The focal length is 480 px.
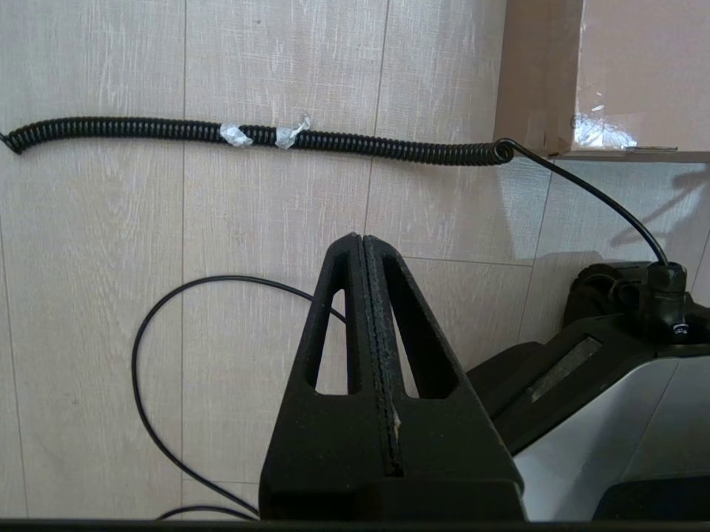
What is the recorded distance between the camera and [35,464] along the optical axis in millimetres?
628

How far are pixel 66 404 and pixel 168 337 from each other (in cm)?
17.9

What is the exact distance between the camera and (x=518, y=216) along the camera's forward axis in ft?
1.830

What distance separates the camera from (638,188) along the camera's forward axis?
0.558 metres

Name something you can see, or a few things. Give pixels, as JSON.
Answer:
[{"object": "shoebox", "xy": [652, 74]}, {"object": "coiled cable", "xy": [260, 139]}]

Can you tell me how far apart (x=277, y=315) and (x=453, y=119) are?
0.299 m

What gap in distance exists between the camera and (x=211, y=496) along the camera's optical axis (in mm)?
651

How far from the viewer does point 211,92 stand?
1.643 ft

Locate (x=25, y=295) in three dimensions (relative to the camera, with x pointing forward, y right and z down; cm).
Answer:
(55.7, -40.5, 3.7)

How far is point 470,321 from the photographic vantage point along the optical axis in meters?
0.592

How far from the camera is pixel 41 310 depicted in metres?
0.563

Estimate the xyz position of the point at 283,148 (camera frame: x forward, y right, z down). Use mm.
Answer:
(523, -79, -128)

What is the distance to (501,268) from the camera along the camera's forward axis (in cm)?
57.4

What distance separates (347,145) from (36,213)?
1.205ft

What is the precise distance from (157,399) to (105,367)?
0.256 ft
